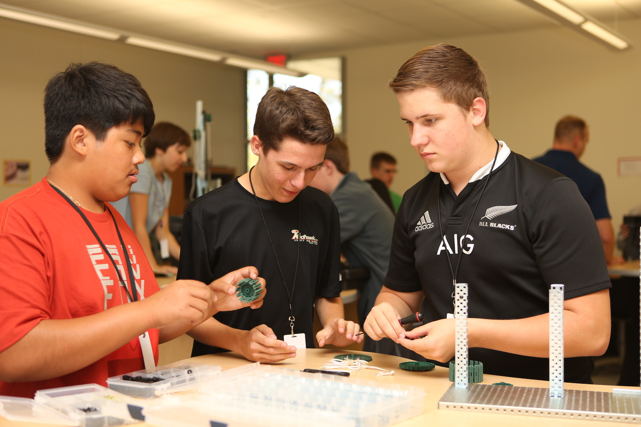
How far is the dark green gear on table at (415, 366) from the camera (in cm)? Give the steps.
Edges: (399, 366), (435, 366)
Physical size ≈ 9.3 cm
Size in pixels = 435 - 399 = 36 px
Focal length ≈ 580 px
Depth = focal length × physical size / size in pixels = 580 × 9.3 / 36 = 149.8 cm
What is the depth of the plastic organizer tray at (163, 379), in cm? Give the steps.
Edges: (113, 389), (220, 367)
Physical size ≈ 24.4 cm
Size in pixels = √((220 - 113)² + (389 - 367)²) = 109 px
Depth = focal length × physical size / size in pixels = 580 × 24.4 / 109 = 129.8 cm
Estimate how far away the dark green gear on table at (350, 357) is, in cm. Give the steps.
Edges: (335, 356), (372, 358)
Physical size ≈ 10.4 cm
Size in pixels = √((372 - 335)² + (358 - 356)²) = 37 px
Depth = focal length × physical size / size in pixels = 580 × 10.4 / 37 = 163.0 cm
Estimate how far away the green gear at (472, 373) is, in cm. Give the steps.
Edges: (449, 371), (483, 372)
Physical size ≈ 8.0 cm
Size in pixels = √((483 - 449)² + (372 - 371)²) = 34 px
Depth = focal length × physical size / size in pixels = 580 × 8.0 / 34 = 136.5 cm
